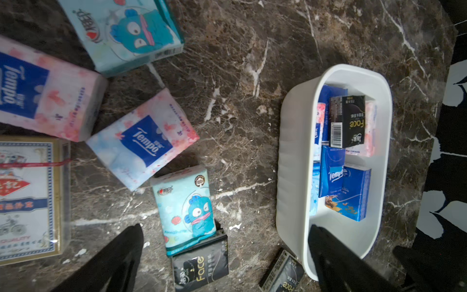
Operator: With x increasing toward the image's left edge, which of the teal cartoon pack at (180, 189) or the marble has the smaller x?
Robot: The marble
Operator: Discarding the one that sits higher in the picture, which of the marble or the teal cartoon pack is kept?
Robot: The teal cartoon pack
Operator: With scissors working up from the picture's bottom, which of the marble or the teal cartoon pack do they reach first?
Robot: The teal cartoon pack
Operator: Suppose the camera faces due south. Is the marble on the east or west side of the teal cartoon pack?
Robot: West
